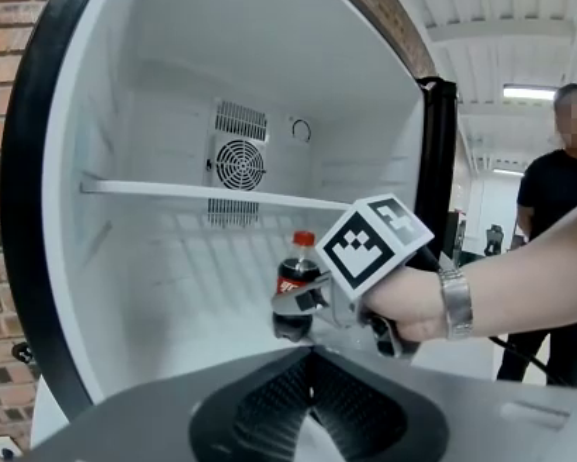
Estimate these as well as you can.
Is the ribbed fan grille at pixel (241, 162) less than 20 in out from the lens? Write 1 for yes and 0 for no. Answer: 1
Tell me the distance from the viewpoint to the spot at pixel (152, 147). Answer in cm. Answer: 24.6 cm
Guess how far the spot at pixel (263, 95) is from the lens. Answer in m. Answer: 0.323 m
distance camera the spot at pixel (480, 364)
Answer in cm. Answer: 28.7 cm
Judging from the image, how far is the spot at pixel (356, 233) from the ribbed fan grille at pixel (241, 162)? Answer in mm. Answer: 218 mm
